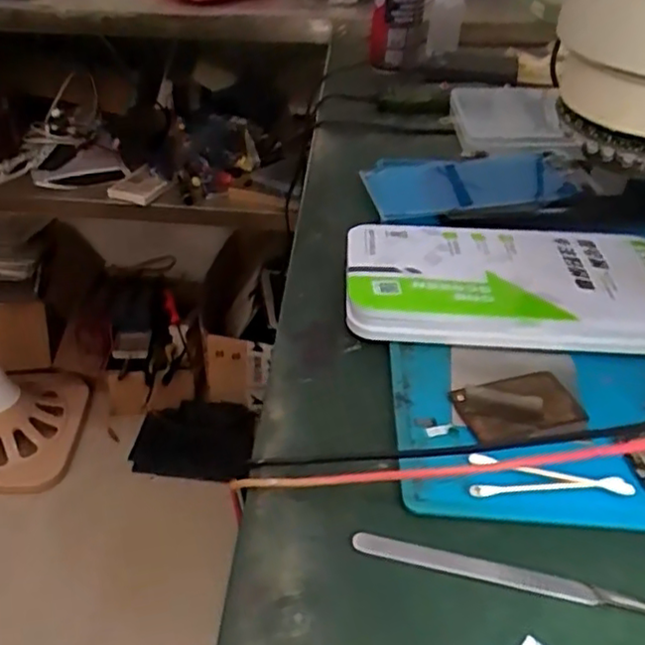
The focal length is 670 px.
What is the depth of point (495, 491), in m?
0.302
